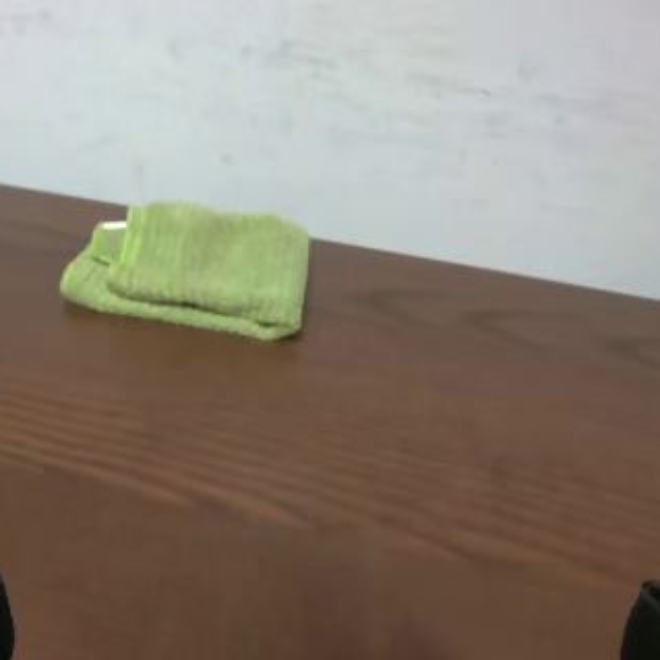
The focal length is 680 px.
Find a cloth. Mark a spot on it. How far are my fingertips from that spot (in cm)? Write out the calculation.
Where the fingertips would meet: at (307, 610), depth ≈ 9.5 cm
Cloth: at (199, 267), depth ≈ 48.0 cm
Ahead = object depth - fingertip depth = 48.0 - 9.5 = 38.5 cm
Right of the fingertips ≈ -8.1 cm
Down from the fingertips ≈ -10.9 cm
Straight-line distance = √(ahead² + right² + down²) = √(38.5² + (-8.1)² + (-10.9)²) = 40.8 cm
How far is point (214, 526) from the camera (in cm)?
32.1
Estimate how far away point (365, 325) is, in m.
0.499
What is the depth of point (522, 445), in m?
0.400
